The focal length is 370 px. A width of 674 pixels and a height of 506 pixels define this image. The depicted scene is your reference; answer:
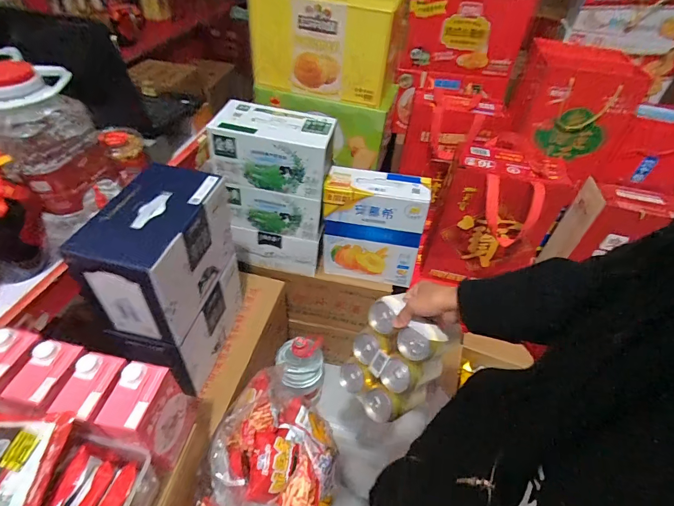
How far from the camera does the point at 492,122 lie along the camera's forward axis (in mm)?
1149

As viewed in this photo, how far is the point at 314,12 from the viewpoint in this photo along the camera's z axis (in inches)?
39.07

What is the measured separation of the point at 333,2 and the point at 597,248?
1.02 m

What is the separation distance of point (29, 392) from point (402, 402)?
55.2cm

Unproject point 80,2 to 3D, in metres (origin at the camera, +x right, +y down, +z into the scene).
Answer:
(-1.283, -1.253, 1.861)

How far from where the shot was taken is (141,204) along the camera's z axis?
2.237 feet

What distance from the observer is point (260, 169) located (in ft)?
3.05

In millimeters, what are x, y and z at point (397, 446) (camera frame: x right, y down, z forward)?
(210, 672, 1295)

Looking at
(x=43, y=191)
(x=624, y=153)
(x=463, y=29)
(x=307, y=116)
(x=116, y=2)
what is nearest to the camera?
(x=43, y=191)

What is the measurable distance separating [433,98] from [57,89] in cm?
100.5

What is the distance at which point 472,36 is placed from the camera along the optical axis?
1324mm

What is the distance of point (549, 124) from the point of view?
1.16 metres

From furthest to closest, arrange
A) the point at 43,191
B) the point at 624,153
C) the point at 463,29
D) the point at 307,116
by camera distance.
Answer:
the point at 463,29
the point at 624,153
the point at 307,116
the point at 43,191

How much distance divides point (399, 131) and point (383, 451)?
1.26 metres

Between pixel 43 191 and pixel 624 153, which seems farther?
pixel 624 153

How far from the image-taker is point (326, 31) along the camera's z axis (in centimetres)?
103.1

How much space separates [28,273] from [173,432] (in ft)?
1.28

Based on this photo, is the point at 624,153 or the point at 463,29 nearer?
the point at 624,153

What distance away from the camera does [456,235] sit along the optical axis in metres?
1.07

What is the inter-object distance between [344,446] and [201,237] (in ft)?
3.09

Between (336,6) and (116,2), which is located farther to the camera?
(116,2)

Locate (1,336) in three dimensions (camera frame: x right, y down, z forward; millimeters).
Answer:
(-513, 127, 568)

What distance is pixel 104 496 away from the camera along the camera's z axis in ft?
1.64
